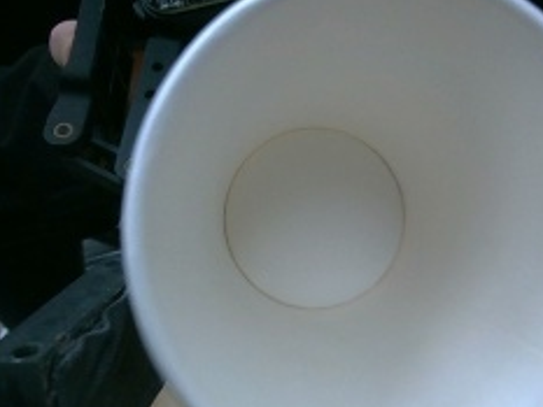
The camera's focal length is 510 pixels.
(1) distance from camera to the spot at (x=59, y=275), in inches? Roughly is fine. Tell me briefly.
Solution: 18 in or so.
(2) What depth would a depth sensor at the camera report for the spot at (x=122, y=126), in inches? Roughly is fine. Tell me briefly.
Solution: Estimated at 6 in.
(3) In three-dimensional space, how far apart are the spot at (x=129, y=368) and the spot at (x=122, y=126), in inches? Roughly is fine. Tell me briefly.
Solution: 4 in or so.
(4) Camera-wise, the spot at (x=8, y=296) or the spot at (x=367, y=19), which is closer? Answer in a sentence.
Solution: The spot at (x=367, y=19) is closer to the camera.
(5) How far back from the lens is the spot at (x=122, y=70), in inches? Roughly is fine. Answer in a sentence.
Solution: It's 6 in away.
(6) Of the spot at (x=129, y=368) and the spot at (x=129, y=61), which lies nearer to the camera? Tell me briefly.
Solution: The spot at (x=129, y=368), I think.
